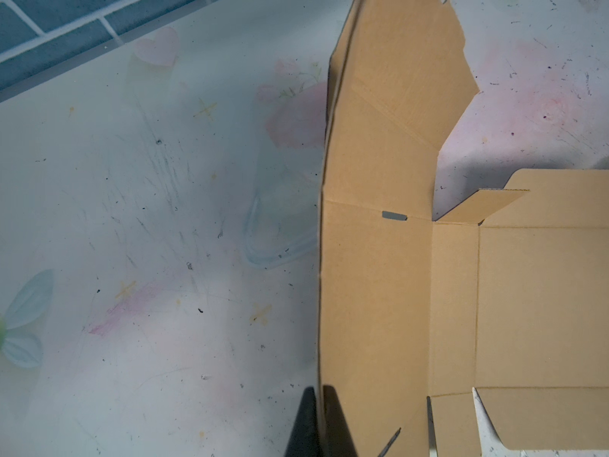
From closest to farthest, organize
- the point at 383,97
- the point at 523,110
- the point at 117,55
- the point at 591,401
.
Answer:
the point at 383,97
the point at 591,401
the point at 523,110
the point at 117,55

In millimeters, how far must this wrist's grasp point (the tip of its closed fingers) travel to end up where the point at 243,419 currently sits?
189

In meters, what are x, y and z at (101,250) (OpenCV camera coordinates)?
(-0.209, 0.021, 0.276)

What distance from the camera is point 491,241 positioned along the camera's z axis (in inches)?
9.03

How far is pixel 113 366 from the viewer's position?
0.249 metres

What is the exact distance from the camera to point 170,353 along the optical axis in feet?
0.816

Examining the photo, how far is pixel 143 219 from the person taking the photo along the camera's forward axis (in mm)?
281

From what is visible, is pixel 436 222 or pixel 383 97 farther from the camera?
pixel 436 222

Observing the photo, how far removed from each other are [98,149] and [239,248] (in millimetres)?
192

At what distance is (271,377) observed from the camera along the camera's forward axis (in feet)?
0.780

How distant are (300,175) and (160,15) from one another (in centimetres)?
28.0

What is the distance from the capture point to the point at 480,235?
230mm

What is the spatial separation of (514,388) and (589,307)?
103 millimetres

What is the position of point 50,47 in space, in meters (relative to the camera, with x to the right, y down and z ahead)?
(-0.297, -0.199, 0.337)

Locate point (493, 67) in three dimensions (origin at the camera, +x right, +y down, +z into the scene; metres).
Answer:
(0.222, -0.174, 0.302)

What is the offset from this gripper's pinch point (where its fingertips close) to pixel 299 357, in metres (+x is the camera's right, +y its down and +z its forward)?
(-0.008, 0.059, 0.151)

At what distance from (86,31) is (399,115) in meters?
0.398

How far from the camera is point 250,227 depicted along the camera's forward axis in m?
0.273

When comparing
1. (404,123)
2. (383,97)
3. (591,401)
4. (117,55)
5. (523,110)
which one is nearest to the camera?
(383,97)

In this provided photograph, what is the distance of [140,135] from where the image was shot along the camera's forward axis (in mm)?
303

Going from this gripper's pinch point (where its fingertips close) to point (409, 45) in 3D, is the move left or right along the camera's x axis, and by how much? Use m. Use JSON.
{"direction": "right", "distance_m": 0.048}

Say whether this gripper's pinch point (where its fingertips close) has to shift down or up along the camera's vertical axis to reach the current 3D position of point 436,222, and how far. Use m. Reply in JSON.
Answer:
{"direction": "up", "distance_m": 0.062}

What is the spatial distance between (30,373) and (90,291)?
0.088 m

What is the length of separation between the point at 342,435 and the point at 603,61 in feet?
1.555

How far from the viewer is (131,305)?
0.261m

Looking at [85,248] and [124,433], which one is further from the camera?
[85,248]

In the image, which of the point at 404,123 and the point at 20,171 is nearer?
the point at 404,123
